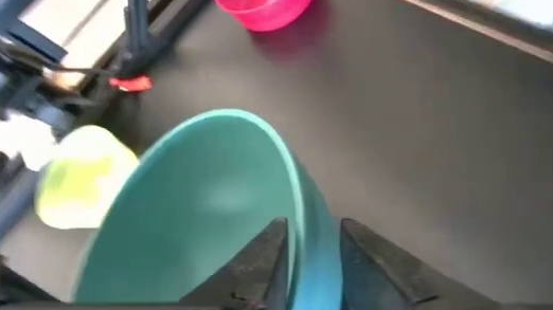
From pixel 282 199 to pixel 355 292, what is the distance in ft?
0.24

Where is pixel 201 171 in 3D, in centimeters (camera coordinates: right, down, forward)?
(-3.8, 0.9, 17.7)

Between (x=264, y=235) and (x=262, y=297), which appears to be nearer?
(x=262, y=297)

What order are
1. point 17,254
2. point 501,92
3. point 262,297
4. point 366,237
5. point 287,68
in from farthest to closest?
point 17,254
point 287,68
point 501,92
point 366,237
point 262,297

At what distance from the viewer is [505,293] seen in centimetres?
21.6

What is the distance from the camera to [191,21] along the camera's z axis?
1.551ft

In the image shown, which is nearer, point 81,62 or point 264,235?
point 264,235

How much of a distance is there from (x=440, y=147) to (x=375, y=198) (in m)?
0.07

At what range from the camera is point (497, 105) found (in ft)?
0.86

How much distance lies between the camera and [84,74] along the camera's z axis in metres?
0.49

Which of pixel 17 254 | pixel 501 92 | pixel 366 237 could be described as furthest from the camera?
pixel 17 254

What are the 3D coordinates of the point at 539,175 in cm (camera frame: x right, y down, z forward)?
(18.4, 1.4, 23.4)

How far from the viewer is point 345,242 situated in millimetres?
94

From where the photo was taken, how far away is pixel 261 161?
158 millimetres

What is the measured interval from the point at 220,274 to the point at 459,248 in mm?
225

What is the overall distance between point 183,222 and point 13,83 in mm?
331

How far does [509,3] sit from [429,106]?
0.11 meters

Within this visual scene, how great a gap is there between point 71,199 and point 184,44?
240 mm

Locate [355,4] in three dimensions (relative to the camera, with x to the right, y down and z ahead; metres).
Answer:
(0.082, -0.155, 0.360)

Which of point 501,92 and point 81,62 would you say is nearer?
point 501,92

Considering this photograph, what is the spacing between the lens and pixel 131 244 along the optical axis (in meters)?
0.18

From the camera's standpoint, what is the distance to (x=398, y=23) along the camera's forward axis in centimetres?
32.8

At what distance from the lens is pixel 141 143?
420 mm
